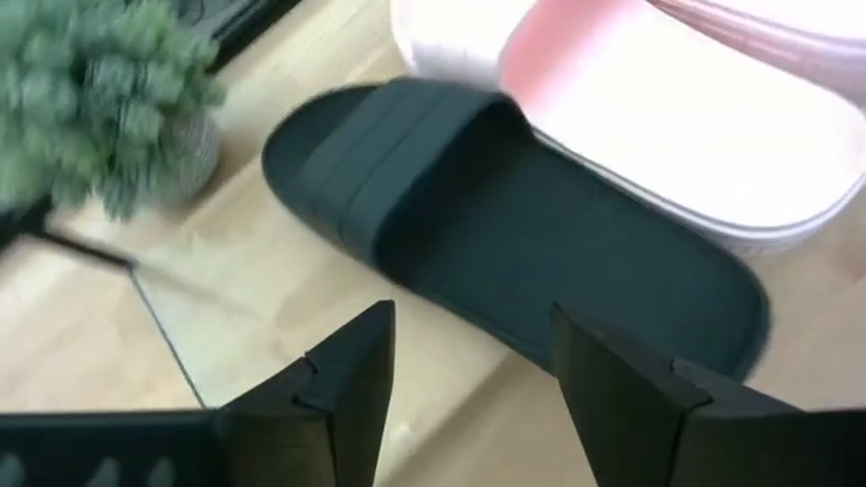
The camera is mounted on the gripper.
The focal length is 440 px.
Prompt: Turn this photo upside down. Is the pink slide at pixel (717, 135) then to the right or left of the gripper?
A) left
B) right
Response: A) left

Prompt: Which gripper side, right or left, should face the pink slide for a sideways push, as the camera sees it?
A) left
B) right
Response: B) right

